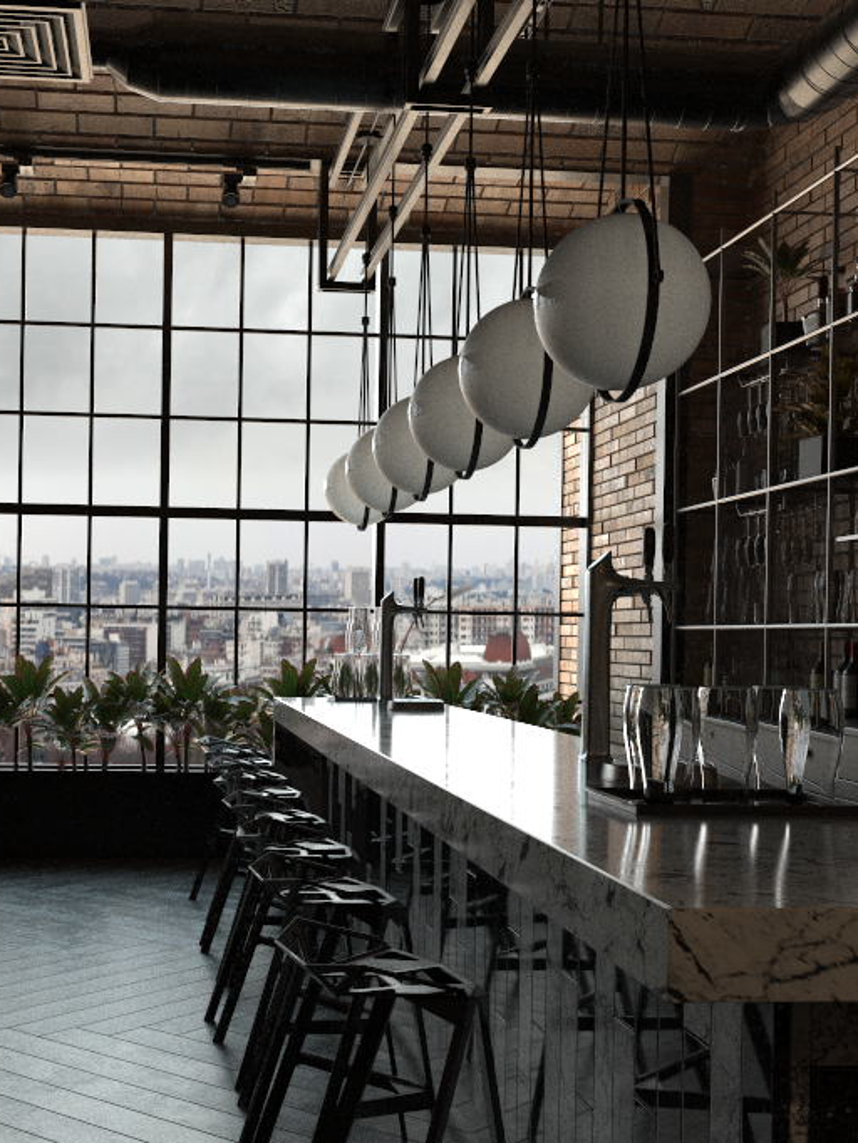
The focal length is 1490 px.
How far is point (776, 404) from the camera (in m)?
6.232
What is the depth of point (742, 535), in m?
6.546
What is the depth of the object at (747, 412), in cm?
658.9
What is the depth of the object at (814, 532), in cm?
629.7
